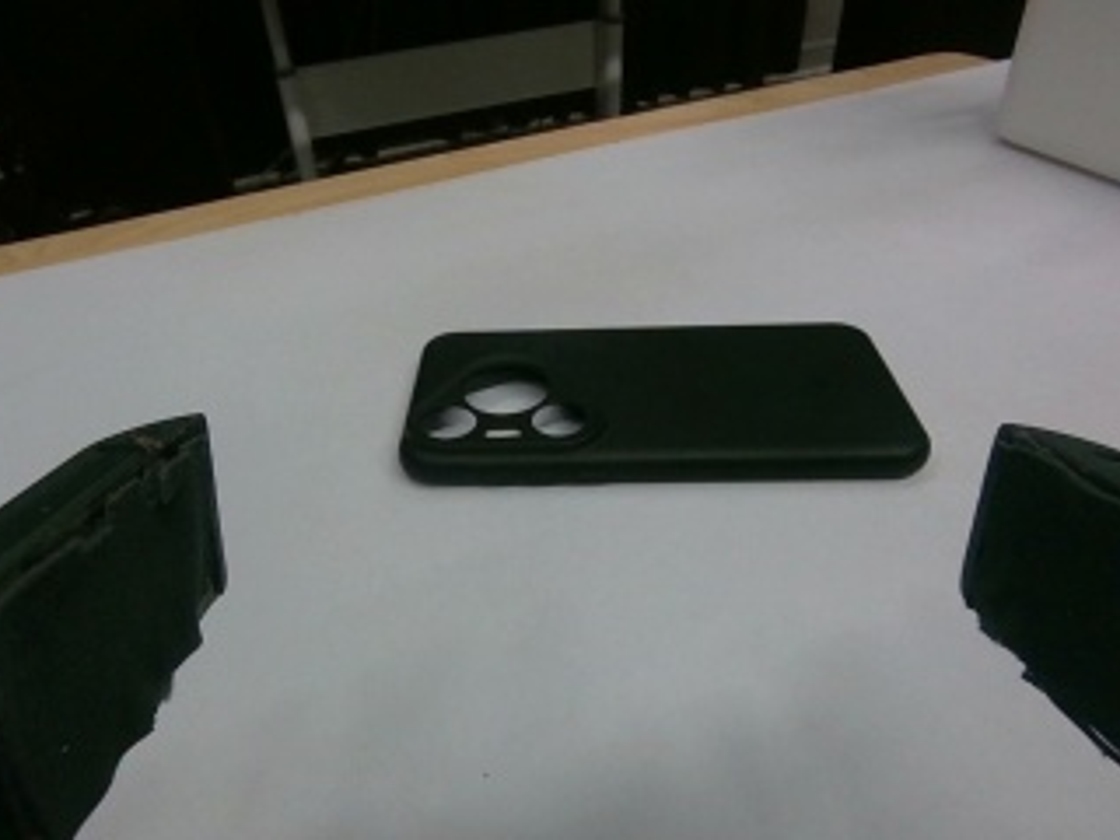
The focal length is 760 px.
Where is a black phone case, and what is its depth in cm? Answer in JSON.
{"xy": [663, 400], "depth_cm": 25.0}
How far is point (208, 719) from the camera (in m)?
0.181
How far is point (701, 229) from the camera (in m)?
0.373
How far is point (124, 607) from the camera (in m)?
0.072
